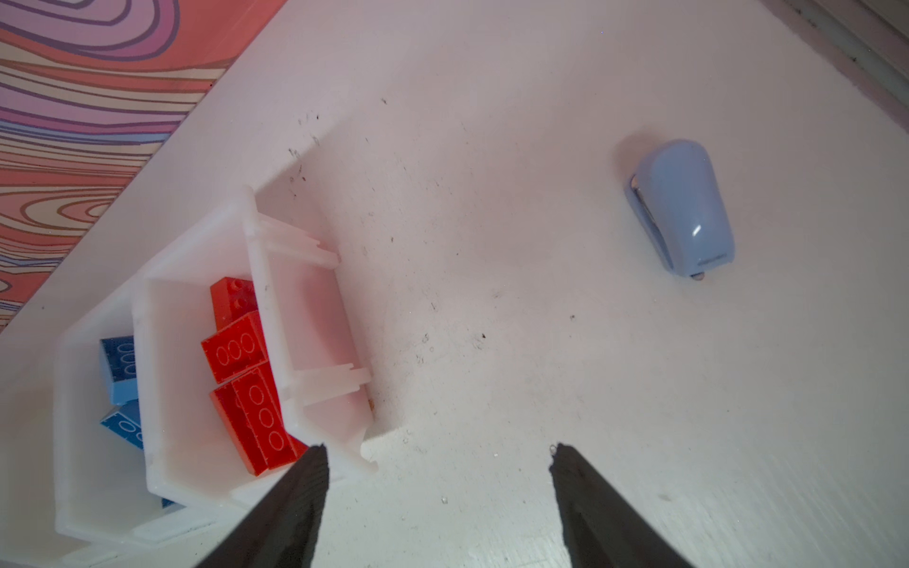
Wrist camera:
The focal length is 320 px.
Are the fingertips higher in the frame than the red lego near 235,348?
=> No
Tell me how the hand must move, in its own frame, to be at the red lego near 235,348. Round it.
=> 14 cm left / 5 cm down / 12 cm forward
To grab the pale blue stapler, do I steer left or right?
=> Right
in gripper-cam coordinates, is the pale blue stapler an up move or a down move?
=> Up
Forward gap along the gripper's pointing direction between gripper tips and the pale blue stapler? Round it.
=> Approximately 9 cm
